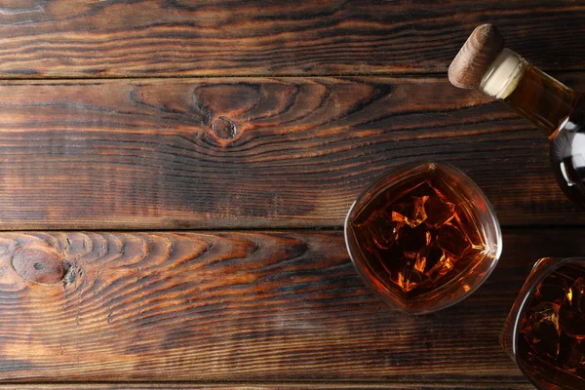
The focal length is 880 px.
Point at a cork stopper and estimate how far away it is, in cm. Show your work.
Position in the image: (476, 57)
Opposite edges: (455, 86), (495, 26)
Size in pixels = sqrt((495 - 455)^2 + (86 - 26)^2) = 72 px
Real size: about 3.6 cm
Distance = focal length * real size / size in pixels = 880 * 3.6 / 72 = 44.0 cm
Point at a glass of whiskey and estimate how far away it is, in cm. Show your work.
Position in the image: (423, 237)
Opposite edges: (345, 231), (501, 243)
Size in pixels = sqrt((501 - 345)^2 + (243 - 231)^2) = 156 px
Real size: about 8.5 cm
Distance = focal length * real size / size in pixels = 880 * 8.5 / 156 = 47.9 cm
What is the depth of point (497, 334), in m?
0.505
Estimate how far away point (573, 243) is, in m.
0.504
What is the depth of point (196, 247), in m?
0.513
